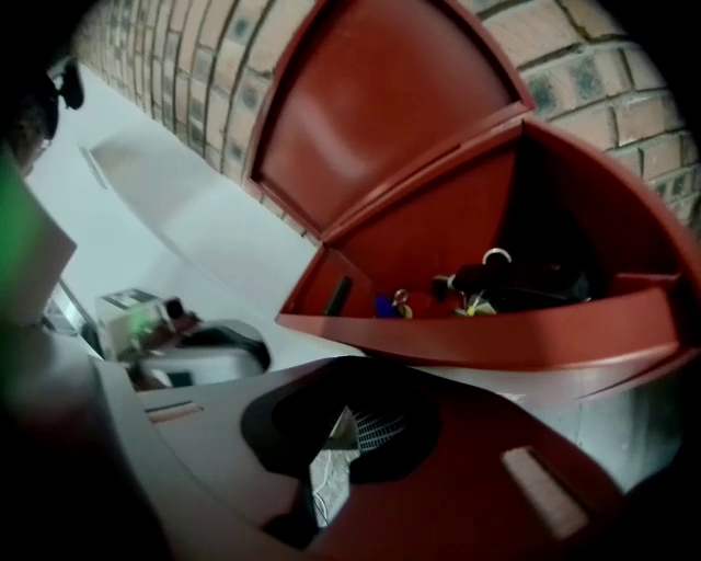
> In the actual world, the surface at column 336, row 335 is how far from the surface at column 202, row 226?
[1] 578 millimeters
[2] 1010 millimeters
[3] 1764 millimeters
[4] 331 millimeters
[4] 331 millimeters
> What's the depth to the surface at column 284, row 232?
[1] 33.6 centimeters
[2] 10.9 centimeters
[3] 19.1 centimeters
[1] 33.6 centimeters
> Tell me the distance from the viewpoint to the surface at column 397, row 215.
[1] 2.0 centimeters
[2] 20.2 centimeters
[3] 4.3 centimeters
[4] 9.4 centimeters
[2] 20.2 centimeters
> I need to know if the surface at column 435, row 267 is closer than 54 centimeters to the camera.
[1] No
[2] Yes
[2] Yes
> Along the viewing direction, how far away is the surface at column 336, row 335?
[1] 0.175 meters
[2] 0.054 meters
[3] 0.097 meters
[3] 0.097 meters
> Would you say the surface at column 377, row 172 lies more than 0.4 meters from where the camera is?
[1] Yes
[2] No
[2] No
